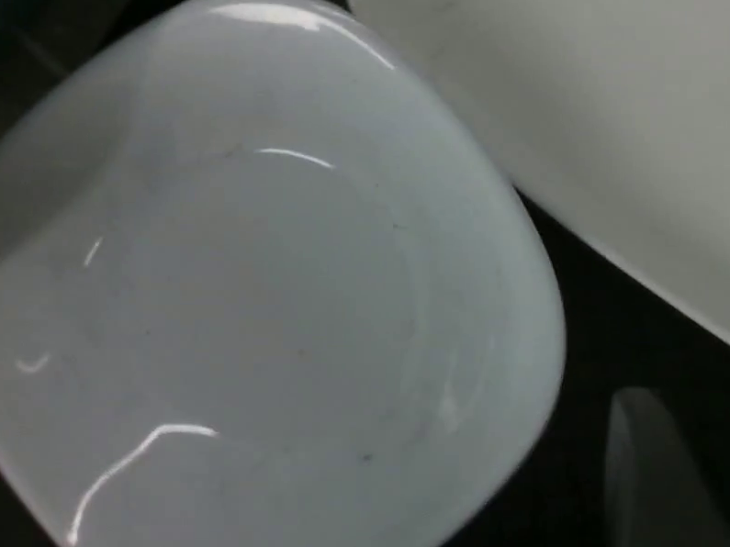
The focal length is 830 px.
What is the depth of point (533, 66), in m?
0.184
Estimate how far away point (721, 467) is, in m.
0.188
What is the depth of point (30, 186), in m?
0.175
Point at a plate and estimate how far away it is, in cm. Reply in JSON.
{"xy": [245, 305], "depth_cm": 19.1}
